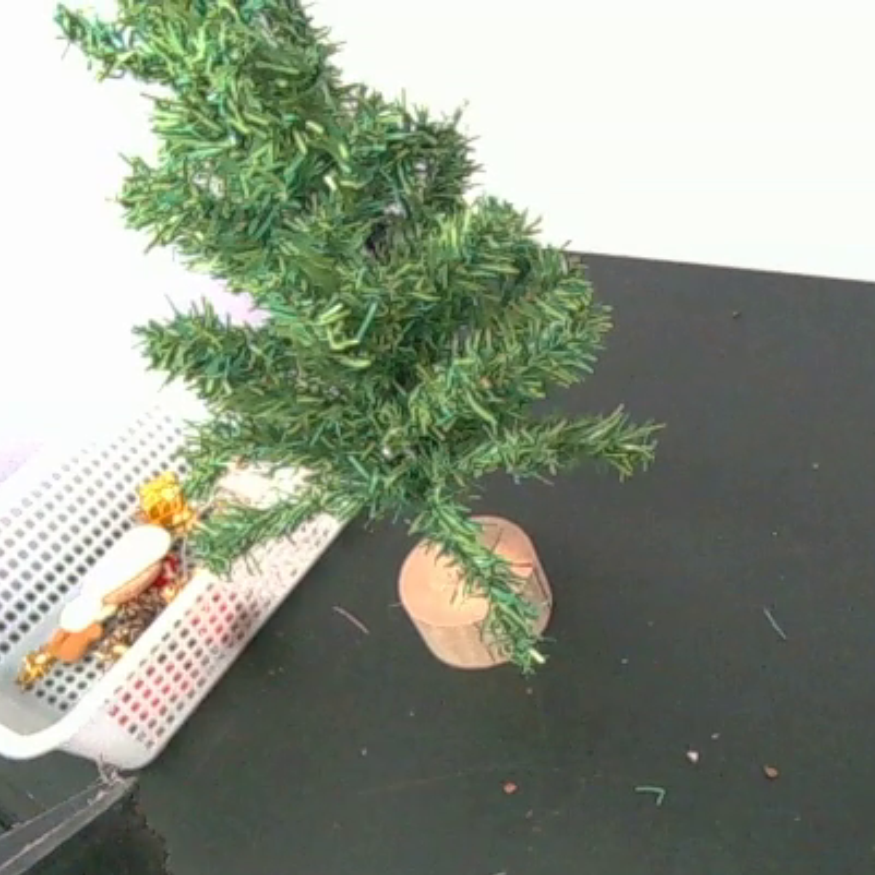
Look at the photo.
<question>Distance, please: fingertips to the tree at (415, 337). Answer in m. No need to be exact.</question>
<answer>0.33</answer>
